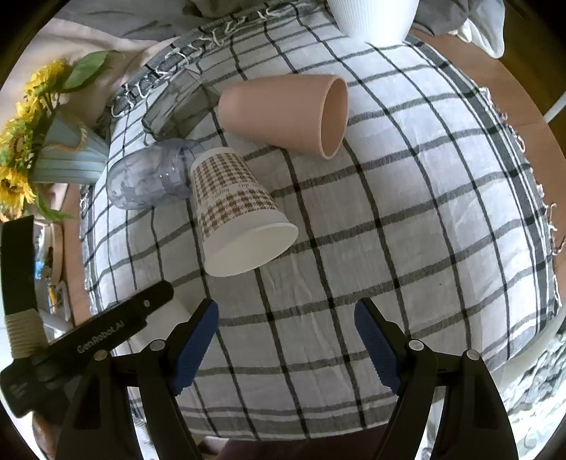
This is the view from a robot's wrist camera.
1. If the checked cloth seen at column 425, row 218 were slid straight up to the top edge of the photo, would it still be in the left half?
no
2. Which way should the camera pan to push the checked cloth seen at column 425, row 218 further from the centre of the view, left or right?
left
